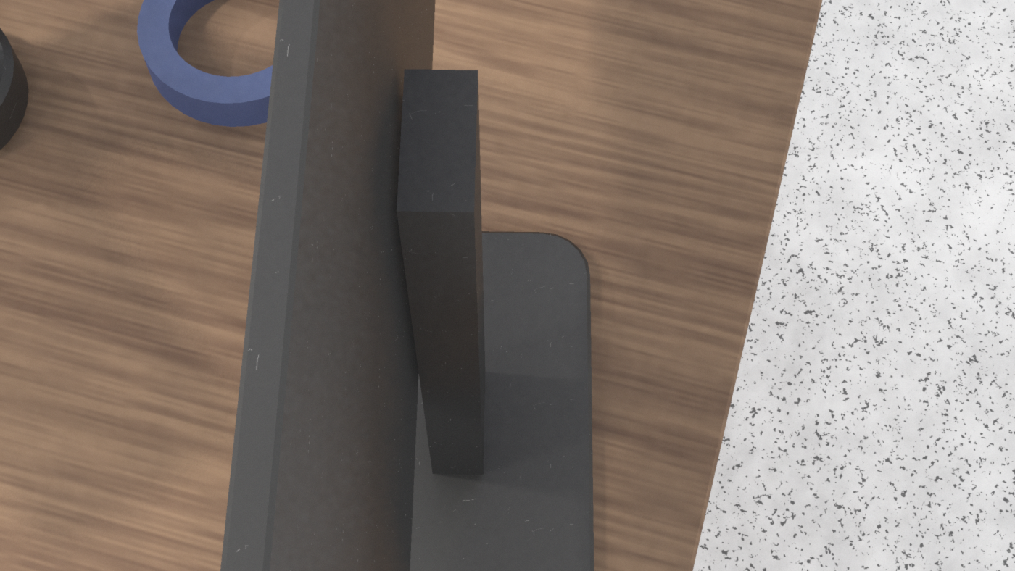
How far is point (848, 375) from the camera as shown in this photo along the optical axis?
60.39 inches

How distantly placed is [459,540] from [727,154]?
26.8cm

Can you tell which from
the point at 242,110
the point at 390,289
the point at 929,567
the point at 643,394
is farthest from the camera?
the point at 929,567

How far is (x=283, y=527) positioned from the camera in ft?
0.794

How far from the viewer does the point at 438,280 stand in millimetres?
499

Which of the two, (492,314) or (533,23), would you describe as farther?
(533,23)

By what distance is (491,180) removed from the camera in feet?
2.563

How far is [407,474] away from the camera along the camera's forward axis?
540mm

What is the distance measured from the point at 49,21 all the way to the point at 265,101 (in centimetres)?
15.3

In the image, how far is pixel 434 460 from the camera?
2.224 ft

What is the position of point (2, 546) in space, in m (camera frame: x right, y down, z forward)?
(-0.248, 0.128, 0.690)

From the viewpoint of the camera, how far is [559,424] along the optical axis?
0.708 m

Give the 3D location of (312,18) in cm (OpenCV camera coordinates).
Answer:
(-3.8, -5.2, 27.5)

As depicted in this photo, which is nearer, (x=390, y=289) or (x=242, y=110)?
(x=390, y=289)

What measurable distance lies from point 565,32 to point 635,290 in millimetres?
171

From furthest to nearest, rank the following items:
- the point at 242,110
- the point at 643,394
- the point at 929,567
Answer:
the point at 929,567, the point at 242,110, the point at 643,394

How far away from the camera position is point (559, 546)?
681 mm

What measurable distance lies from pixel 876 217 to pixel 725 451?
34.3cm

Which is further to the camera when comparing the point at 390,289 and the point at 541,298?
the point at 541,298

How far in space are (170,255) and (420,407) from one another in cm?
16.6

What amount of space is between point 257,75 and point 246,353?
22.08 inches

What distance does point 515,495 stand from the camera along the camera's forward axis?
69.2 centimetres

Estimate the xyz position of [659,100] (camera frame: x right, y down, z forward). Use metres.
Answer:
(0.087, -0.106, 0.805)
